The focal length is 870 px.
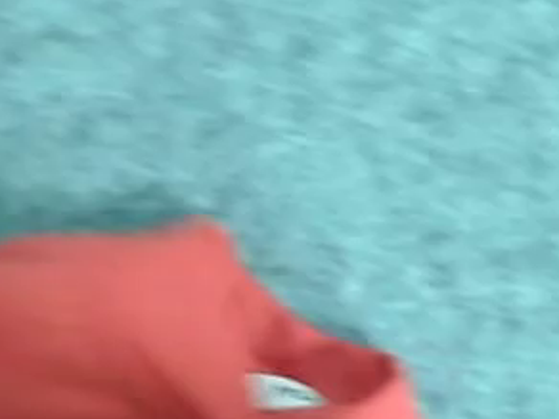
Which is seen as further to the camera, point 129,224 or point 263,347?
point 129,224

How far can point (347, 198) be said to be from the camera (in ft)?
0.530

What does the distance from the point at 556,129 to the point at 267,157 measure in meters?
0.054

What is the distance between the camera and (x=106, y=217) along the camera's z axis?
16.4cm

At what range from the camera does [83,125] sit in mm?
168

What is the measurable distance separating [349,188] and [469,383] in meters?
0.042

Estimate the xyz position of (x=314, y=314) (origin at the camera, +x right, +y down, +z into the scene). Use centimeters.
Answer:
(0.6, 1.9, 15.7)

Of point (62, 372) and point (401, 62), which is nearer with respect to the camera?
point (62, 372)

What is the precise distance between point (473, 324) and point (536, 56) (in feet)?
0.171

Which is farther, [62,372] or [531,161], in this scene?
[531,161]

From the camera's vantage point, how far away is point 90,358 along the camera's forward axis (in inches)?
5.11

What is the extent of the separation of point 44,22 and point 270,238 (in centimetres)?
6.1

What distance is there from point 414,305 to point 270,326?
30 millimetres

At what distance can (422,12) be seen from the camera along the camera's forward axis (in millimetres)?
169

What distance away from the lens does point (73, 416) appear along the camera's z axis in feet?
0.430

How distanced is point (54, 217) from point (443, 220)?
7.2 cm

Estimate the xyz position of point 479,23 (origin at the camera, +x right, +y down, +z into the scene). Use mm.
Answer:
(38, -35, 168)

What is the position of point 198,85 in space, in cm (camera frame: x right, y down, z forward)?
(-1.5, -2.3, 16.9)

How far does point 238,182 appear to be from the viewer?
16.4cm

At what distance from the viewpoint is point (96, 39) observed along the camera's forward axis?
17.2 centimetres

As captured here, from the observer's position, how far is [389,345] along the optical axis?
0.155 m
